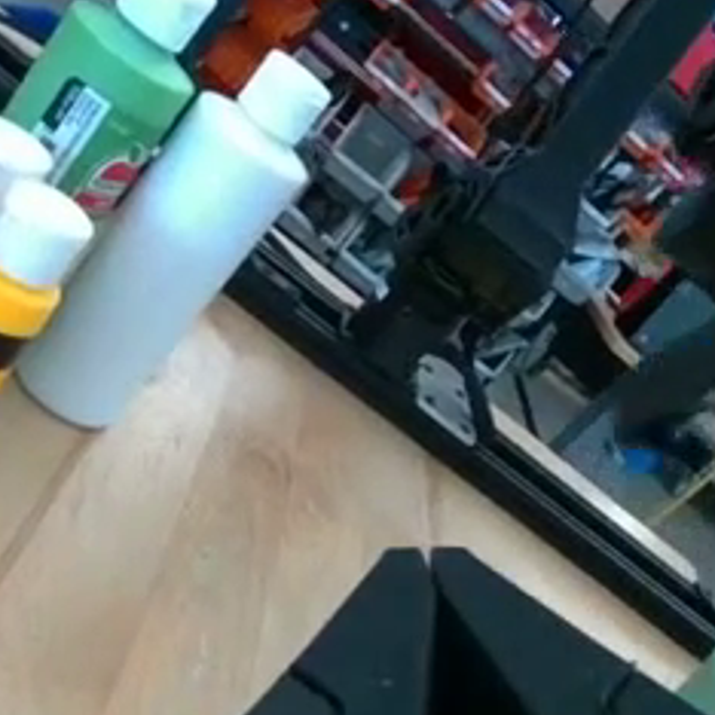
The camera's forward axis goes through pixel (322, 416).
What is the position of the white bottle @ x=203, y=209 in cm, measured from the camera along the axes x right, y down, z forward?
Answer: (-4.4, -7.5, 35.8)
